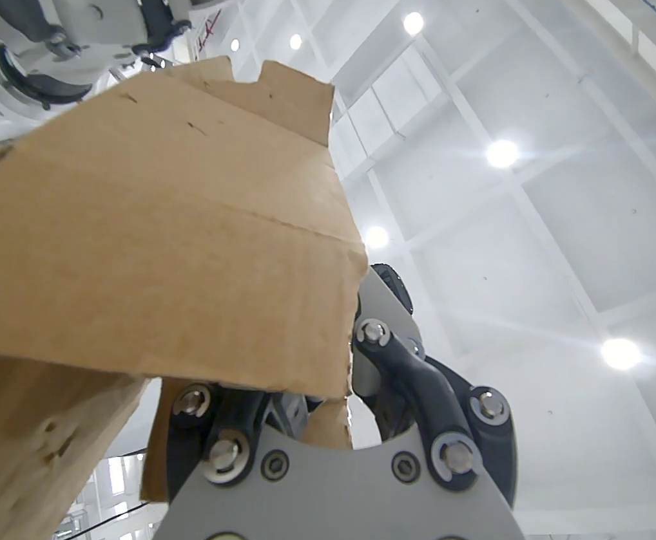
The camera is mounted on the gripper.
> Range to point (651, 44)? Roughly is fine. Spell it out.
two hundred thirty-nine centimetres
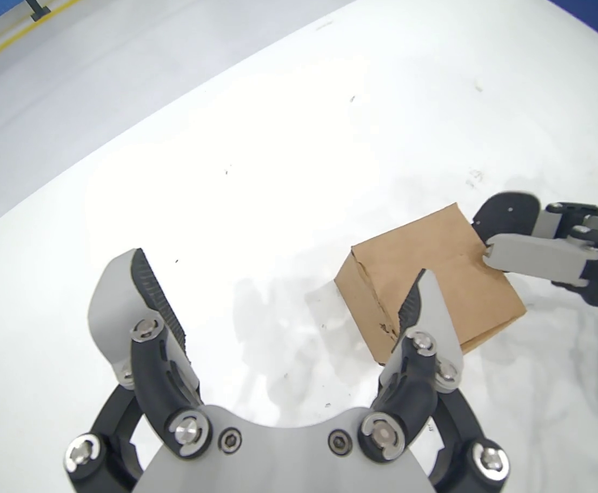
> Range to point (470, 12)? Roughly is fine. Spell it out.
thirty-nine centimetres
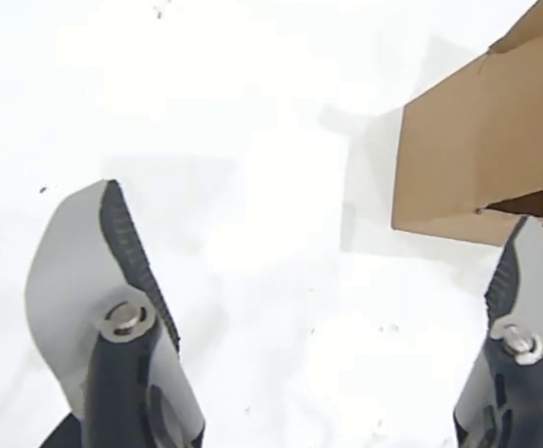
> Range to point (123, 358)? Roughly is fine. Spell it out.
eight centimetres
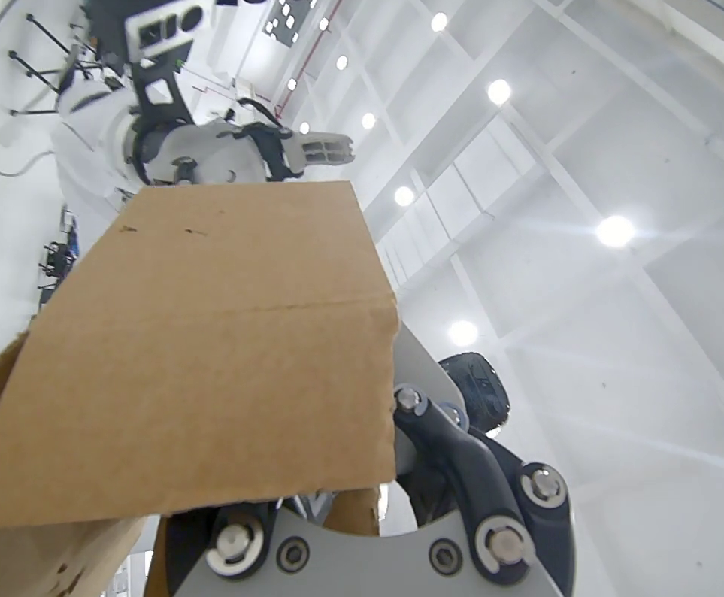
> Range to point (3, 102)? Roughly is fine. Spell it out.
two hundred sixty centimetres
